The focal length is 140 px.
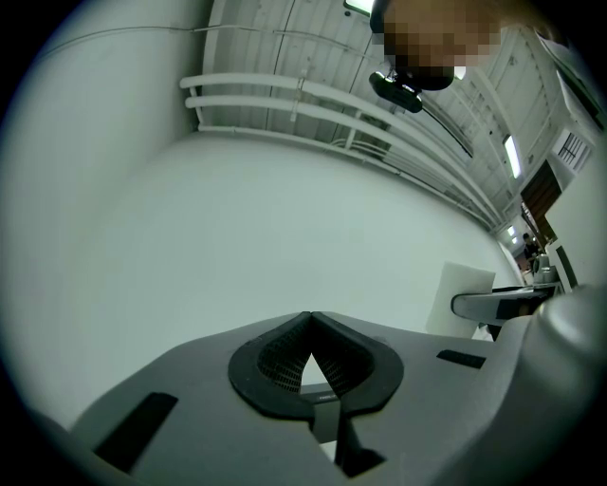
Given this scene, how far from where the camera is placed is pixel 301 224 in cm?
55.8

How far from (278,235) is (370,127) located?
3.923ft

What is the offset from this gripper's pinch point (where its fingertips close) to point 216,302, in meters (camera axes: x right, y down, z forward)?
(-0.240, 0.106, 0.216)

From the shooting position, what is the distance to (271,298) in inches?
14.60

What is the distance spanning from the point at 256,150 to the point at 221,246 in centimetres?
81.6

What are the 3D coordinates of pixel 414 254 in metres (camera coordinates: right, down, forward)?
(0.559, 0.066, 0.623)

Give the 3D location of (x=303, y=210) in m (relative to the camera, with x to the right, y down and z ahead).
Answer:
(-0.004, -0.138, 0.612)

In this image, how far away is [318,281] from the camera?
43.5cm

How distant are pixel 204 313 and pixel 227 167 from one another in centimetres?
73.7

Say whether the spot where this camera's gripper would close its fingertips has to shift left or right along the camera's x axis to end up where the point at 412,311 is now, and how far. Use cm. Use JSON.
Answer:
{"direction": "right", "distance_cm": 39.4}

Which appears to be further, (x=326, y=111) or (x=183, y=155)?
(x=326, y=111)

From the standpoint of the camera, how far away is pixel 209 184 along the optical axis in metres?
0.58

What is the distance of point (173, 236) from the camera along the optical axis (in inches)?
15.37

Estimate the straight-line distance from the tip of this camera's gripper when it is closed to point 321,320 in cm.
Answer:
1.5

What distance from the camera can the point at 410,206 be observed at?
0.94 m

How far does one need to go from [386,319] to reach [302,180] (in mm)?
750

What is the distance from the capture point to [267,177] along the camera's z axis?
0.70 m

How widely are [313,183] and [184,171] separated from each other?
730mm

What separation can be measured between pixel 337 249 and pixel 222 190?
0.56 meters

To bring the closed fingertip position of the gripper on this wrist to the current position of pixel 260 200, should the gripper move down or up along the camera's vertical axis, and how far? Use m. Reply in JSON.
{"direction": "up", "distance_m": 0.230}

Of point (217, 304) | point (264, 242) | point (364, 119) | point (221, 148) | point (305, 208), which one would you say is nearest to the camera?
point (217, 304)

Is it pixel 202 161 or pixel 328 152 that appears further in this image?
pixel 328 152

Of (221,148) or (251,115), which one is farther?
(251,115)

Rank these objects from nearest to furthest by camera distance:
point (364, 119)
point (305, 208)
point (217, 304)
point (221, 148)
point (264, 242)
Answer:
1. point (217, 304)
2. point (264, 242)
3. point (305, 208)
4. point (221, 148)
5. point (364, 119)

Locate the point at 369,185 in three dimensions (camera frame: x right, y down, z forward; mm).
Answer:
(464, -406, 941)

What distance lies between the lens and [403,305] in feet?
1.45

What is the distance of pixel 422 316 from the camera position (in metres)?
0.43
